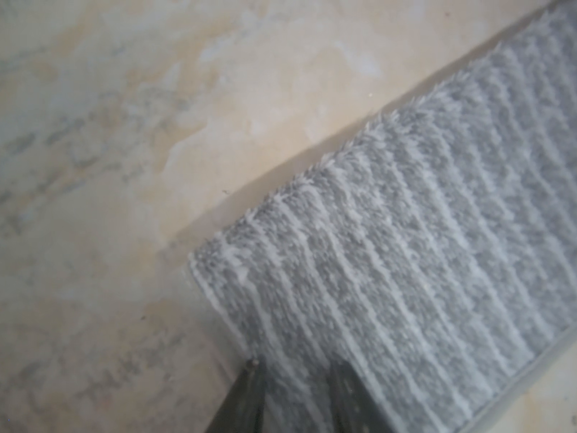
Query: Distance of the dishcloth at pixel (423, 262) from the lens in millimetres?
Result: 96 mm.
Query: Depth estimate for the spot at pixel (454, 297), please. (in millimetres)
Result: 97 mm.
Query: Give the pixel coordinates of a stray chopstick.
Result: No stray chopstick in view, so I can't say.
